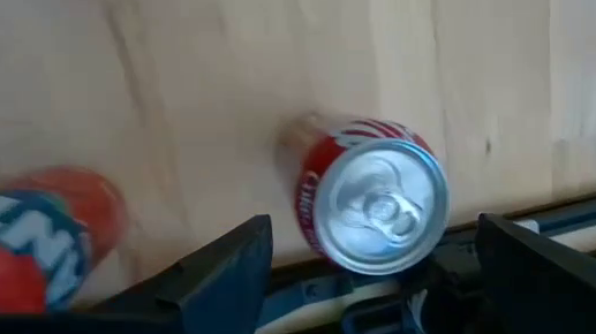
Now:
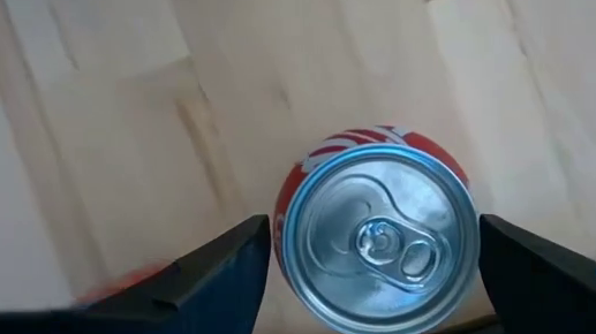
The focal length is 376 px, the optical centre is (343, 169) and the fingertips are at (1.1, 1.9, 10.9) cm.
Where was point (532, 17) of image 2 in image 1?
[447, 12]
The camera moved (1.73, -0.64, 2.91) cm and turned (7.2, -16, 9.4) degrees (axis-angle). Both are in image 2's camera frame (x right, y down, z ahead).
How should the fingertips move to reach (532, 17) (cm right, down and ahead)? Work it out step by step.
Match in image 1: (447, 12)
Lens distortion: small
Without the rotation = (447, 12) rotated by (-7.2, 16, -9.4) degrees = (537, 26)
Shift in y = 26 − 17 = 9 px, too small to triangulate
Depth ≈ 22.0 cm
Right of the camera ≈ 11.2 cm
Down from the camera ≈ -9.0 cm
Offset = (right, down, depth) − fingertips = (11.2, -9.0, 22.0) − (1.1, 1.9, 10.9) = (10.1, -10.9, 11.1) cm
Would closing now pinch that exact spot? no
